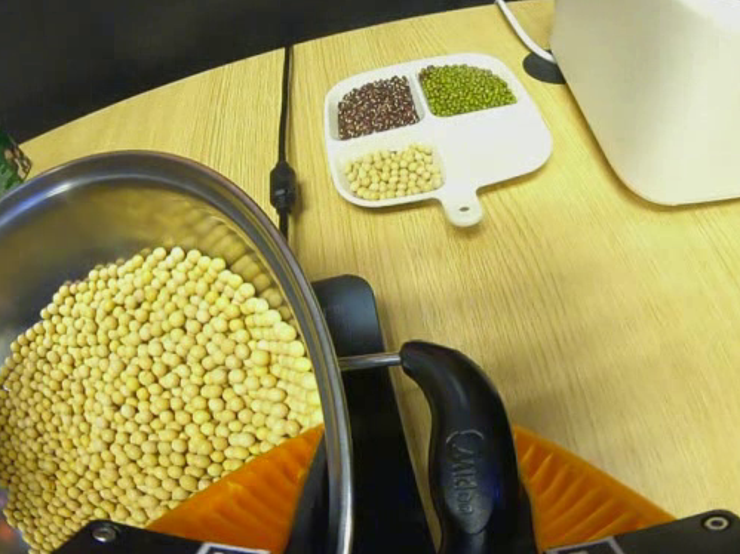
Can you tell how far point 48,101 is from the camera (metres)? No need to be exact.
0.52 metres.
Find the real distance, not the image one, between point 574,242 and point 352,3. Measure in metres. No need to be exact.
0.44 metres.
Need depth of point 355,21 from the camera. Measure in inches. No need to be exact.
20 inches.
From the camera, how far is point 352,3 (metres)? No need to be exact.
0.48 metres.
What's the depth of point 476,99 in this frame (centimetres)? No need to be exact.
33 centimetres.
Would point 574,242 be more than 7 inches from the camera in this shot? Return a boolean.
True
